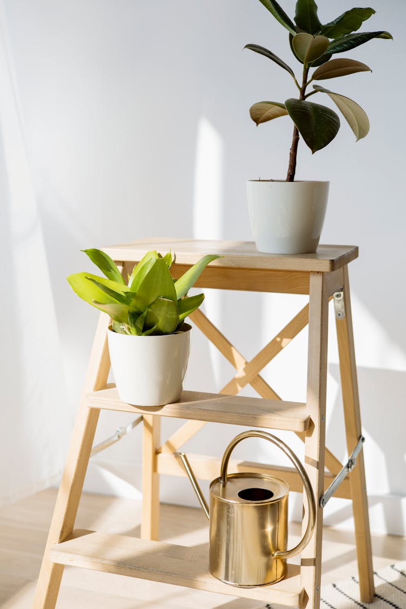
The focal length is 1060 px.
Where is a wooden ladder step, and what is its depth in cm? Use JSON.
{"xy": [215, 408], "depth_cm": 162.7}
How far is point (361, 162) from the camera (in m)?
2.22
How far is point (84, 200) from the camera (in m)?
2.44
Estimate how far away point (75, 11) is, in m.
2.35
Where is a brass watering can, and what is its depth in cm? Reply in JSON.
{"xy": [251, 519], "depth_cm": 159.4}
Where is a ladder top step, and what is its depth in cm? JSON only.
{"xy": [236, 255], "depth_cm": 168.1}
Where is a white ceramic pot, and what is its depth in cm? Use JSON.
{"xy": [150, 366], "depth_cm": 160.6}
